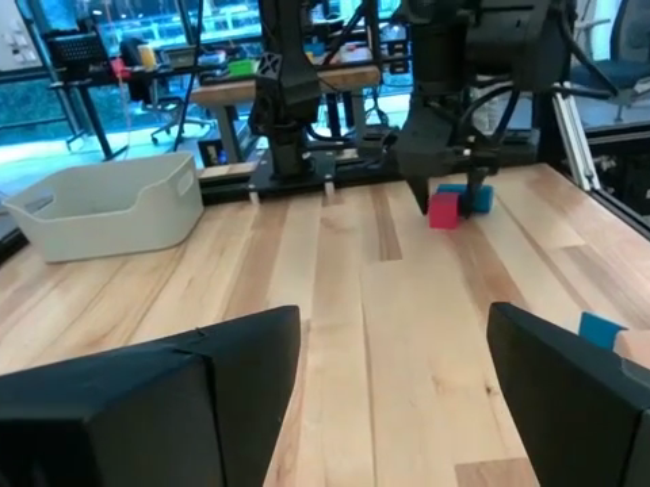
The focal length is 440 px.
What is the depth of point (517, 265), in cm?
40.4
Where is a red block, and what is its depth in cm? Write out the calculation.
Position in the image: (443, 211)
Opposite edges: (442, 227), (444, 193)
Apparent span = sqrt((444 - 442)^2 + (227 - 193)^2) = 34 px
True span ≈ 3.7 cm
Depth = focal length * true span / apparent span = 440 * 3.7 / 34 = 47.9 cm
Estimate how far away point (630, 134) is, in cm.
62.2
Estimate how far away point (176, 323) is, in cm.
38.7
